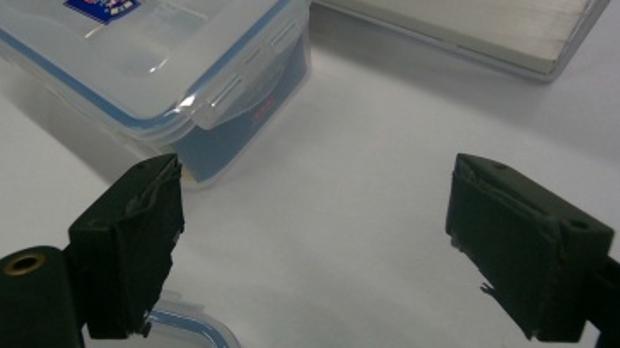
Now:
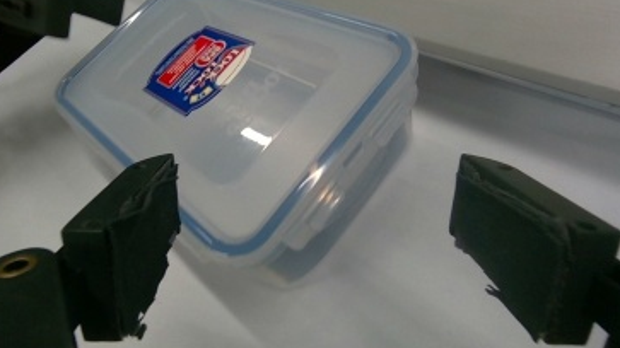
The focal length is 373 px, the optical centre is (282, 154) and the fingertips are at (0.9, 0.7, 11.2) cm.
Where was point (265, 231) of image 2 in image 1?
[174, 110]
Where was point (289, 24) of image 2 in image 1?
out of view
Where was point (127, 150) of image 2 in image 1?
[45, 54]
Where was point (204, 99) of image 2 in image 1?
[124, 11]
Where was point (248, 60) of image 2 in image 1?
out of view
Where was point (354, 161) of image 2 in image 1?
[254, 60]
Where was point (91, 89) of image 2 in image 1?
[5, 4]
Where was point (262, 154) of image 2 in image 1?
[172, 55]
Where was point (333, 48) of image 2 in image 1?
out of view
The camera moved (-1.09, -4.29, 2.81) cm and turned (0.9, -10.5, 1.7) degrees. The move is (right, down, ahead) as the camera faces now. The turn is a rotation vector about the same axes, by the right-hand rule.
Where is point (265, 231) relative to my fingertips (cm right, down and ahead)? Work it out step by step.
Same point in image 1: (174, 110)
Lens distortion: small
With the camera's turn undone = (174, 110) rotated by (-0.9, 10.5, -1.7) degrees = (244, 119)
Shift in y = 119 - 231 = -112 px
Pixels from centre = 119 - 154 = -35 px
Depth = (focal length · move down - pixels from centre · move ahead) / shift = (373 · (-4.29) - (-35) · 2.81) / (-112) = (-1600.17 - (-98.35)) / (-112) = -1501.82 / (-112) = 13.4 cm
Right of the camera = (x - centre x) · depth / focal length = (265 - 282) · 13.4 / 373 = -0.6 cm
Down from the camera = (y - centre y) · depth / focal length = (231 - 154) · 13.4 / 373 = 2.8 cm
From the fingertips = (right, down, depth) - fingertips = (-0.6, 2.8, 13.4) - (0.9, 0.7, 11.2) = (-1.5, 2.1, 2.2) cm
Would the fingertips close on that exact spot? no
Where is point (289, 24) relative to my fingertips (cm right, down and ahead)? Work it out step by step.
Same point in image 1: out of view, so can't triangulate
Depth ≈ 18.6 cm
Right of the camera = (x - centre x) · depth / focal length = (289 - 282) · 18.6 / 373 = 0.3 cm
Down from the camera = (y - centre y) · depth / focal length = (24 - 154) · 18.6 / 373 = -6.5 cm
From the fingertips = (right, down, depth) - fingertips = (0.3, -6.5, 18.6) - (0.9, 0.7, 11.2) = (-0.6, -7.2, 7.4) cm
Would the fingertips close on that exact spot? no
